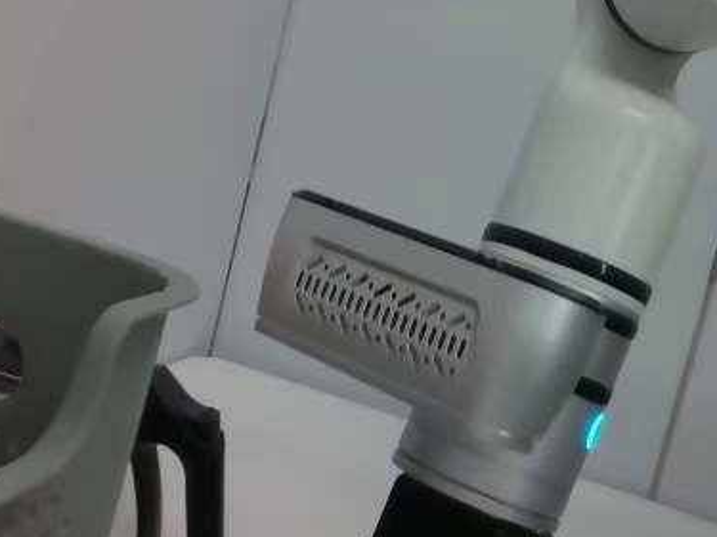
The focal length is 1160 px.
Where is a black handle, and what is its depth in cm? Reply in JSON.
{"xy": [176, 423], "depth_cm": 49.8}
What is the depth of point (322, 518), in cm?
71.0
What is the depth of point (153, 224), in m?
0.860
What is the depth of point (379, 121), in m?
0.970
